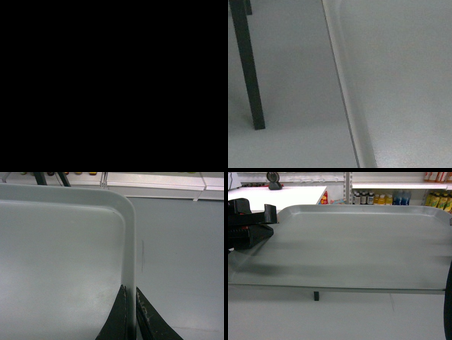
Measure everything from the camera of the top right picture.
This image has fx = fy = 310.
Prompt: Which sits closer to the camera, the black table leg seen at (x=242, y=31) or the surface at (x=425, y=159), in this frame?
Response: The surface at (x=425, y=159) is the nearer one.

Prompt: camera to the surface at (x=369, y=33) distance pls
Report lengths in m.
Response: About 0.142 m.

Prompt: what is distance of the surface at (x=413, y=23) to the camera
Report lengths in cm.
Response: It's about 14.9 cm away.

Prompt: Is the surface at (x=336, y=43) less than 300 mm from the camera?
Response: yes

